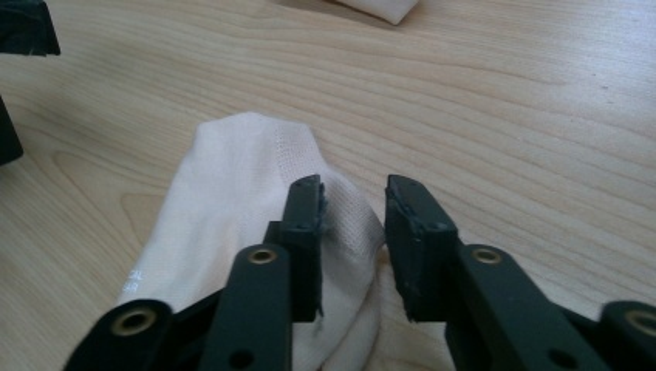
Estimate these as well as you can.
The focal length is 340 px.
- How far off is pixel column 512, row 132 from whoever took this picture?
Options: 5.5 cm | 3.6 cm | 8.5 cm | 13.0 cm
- 13.0 cm
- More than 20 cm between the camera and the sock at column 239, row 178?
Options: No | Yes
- No
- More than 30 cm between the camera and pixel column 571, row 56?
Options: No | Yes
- No
